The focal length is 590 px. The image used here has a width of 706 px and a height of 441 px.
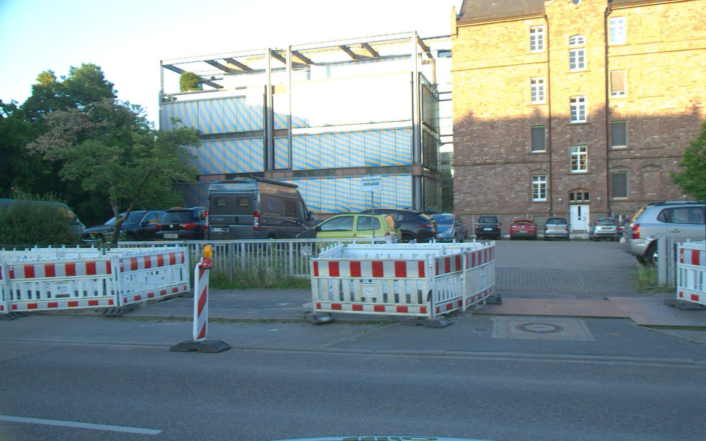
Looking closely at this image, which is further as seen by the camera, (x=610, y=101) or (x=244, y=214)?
(x=610, y=101)

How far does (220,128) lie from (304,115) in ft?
28.5

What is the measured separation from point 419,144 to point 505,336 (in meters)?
43.7

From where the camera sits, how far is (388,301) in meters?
12.0

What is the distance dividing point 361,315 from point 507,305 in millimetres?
2848

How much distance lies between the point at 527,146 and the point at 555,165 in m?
2.78

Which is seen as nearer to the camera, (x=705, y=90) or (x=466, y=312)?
(x=466, y=312)

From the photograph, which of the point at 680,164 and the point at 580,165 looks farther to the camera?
the point at 580,165

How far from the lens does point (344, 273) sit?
10005 mm

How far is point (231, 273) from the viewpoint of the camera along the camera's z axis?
15.0 m

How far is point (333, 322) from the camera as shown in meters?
10.3

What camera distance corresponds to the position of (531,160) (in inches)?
1907

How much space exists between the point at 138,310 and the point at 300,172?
4300 centimetres

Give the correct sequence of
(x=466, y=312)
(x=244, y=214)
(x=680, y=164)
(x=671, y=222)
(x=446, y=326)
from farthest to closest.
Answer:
(x=680, y=164), (x=244, y=214), (x=671, y=222), (x=466, y=312), (x=446, y=326)

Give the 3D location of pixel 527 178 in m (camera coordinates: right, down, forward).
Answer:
(13.79, -3.00, 48.54)

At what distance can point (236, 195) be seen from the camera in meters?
19.6

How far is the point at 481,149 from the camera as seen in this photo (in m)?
49.7

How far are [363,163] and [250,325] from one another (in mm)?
42321

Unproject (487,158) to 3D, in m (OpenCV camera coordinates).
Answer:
(10.69, -4.61, 49.56)

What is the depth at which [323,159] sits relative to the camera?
53.5 meters

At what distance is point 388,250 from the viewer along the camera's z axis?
1232cm

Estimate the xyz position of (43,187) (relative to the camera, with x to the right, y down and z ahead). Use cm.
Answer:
(-2792, -252, 5265)

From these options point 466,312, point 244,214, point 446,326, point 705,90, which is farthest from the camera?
point 705,90
